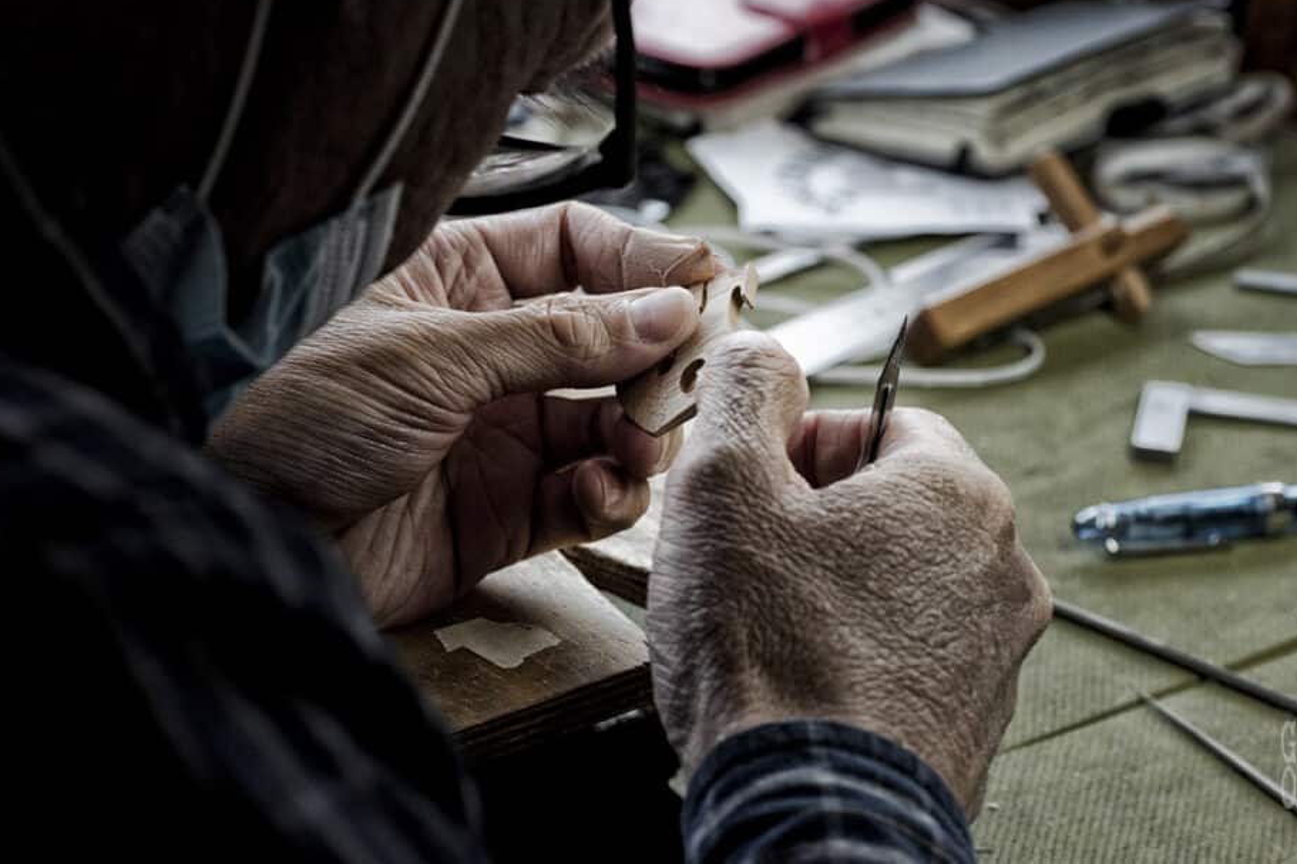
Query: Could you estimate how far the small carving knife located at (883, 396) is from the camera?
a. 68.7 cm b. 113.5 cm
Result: a.
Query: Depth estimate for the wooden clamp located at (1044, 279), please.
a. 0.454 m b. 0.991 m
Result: b.
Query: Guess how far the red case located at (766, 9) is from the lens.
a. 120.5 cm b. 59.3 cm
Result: a.
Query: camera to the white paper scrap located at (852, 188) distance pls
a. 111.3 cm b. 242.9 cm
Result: a.
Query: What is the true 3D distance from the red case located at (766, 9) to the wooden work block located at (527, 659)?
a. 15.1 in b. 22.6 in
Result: b.
